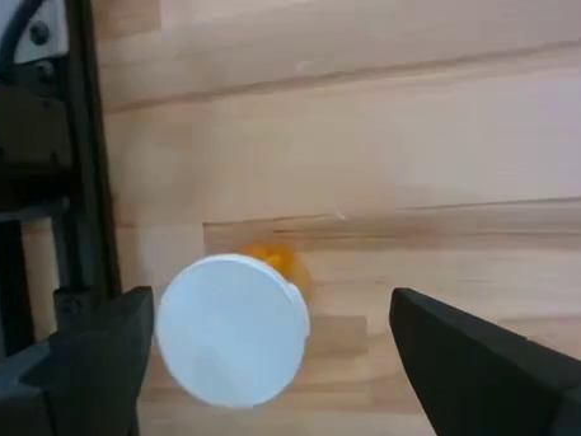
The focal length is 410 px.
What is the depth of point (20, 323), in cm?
20.5
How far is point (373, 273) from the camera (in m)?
0.176
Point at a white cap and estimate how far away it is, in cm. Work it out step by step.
Location: (233, 331)
Edge pixels: (233, 253), (233, 407)
Apparent size = 407 - 253 = 154 px
True size ≈ 4.6 cm
Distance = focal length · true size / apparent size = 410 · 4.6 / 154 = 12.2 cm
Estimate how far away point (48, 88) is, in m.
0.174
